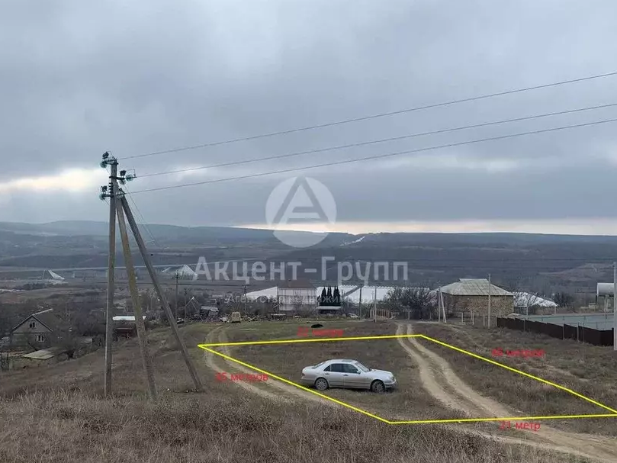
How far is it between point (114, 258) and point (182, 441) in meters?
8.90

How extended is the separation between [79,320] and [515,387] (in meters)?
55.6

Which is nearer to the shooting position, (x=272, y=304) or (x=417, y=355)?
(x=417, y=355)

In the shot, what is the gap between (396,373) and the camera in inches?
967

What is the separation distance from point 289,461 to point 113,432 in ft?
11.8

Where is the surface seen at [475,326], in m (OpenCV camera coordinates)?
(14.96, 8.52, 48.66)

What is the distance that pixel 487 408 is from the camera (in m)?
16.4

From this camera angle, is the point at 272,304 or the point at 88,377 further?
the point at 272,304

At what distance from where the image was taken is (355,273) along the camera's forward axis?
60126 mm

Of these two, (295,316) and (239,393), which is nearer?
(239,393)

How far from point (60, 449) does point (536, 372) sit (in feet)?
63.1

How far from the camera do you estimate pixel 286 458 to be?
8230mm

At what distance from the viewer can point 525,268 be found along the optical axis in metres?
53.1

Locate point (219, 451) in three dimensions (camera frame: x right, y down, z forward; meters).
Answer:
(-1.42, 3.50, 8.47)

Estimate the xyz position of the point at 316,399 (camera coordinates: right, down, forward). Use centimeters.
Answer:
(25, 554, 1771)

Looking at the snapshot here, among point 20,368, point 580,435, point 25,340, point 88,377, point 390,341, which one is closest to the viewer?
point 580,435

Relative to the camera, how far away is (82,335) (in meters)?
59.8

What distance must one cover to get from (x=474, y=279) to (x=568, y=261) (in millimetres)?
14769

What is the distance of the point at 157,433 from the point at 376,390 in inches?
466

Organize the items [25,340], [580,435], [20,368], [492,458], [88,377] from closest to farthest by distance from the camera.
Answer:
[492,458] → [580,435] → [88,377] → [20,368] → [25,340]

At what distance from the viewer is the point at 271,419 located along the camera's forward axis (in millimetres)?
10602

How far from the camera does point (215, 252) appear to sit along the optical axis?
66105mm

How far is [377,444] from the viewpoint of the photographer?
9277 mm
